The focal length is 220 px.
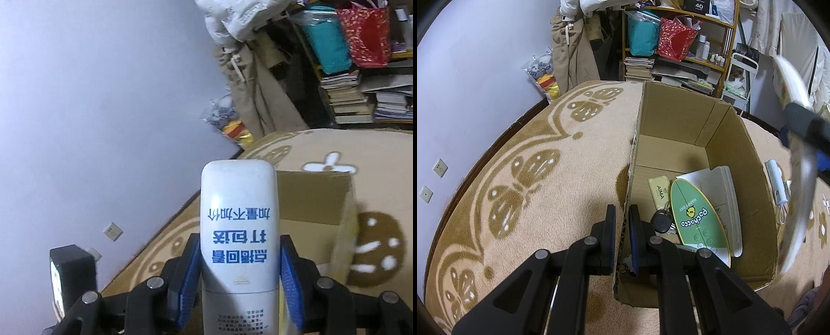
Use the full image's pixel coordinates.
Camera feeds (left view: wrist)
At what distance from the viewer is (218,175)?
0.107m

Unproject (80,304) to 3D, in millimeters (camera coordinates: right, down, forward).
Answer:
(-47, 46, 59)

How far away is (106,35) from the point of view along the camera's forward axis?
40.67 inches

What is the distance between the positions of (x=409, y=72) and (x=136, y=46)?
1407mm

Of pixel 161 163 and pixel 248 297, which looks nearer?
pixel 248 297

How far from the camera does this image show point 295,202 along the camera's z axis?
0.955 feet

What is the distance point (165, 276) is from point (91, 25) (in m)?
1.408

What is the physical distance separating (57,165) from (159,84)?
0.724m

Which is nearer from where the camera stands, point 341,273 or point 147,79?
point 341,273

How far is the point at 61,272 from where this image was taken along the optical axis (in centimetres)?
11.0

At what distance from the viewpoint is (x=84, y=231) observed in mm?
1119

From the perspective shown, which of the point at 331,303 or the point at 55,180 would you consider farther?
the point at 55,180

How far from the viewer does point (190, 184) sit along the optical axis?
1371mm

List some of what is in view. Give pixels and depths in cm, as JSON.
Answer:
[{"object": "white remote control", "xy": [240, 250], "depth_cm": 9.2}, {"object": "box", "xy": [317, 203], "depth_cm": 26.5}]

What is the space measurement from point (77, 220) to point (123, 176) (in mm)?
381

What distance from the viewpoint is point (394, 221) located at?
0.701 ft

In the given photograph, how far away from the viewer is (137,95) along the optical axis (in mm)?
1177

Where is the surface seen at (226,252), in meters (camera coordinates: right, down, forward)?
(0.008, 0.037, 0.092)
